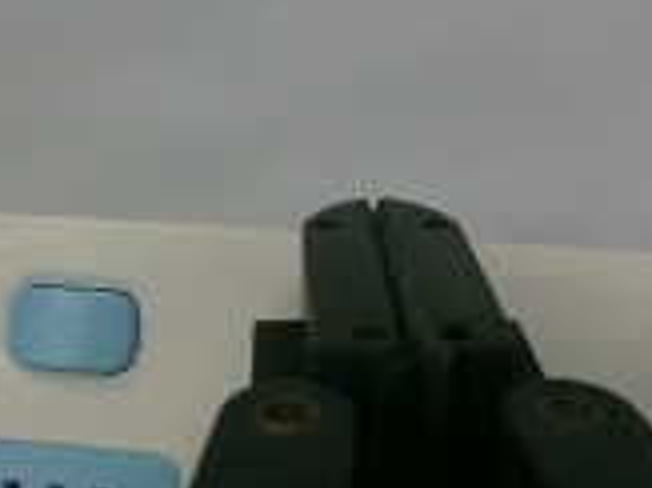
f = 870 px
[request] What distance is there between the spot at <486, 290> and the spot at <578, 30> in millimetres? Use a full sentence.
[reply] The spot at <486, 290> and the spot at <578, 30> are 81 millimeters apart.
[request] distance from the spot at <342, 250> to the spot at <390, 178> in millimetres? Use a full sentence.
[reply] The segment joining the spot at <342, 250> and the spot at <390, 178> has a length of 59 millimeters.
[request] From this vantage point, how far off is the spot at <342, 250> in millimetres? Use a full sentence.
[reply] Along the camera's viewing axis, the spot at <342, 250> is 94 millimeters out.
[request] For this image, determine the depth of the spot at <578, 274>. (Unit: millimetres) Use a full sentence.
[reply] The estimated depth of the spot at <578, 274> from the camera is 115 millimeters.
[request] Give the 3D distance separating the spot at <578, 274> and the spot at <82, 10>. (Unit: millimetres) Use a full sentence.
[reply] Taking depth into account, the spot at <578, 274> and the spot at <82, 10> are 101 millimeters apart.
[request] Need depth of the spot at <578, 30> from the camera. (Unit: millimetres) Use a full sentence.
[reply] The spot at <578, 30> appears at a camera distance of 150 millimeters.
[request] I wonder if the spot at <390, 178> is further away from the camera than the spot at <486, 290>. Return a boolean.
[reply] true
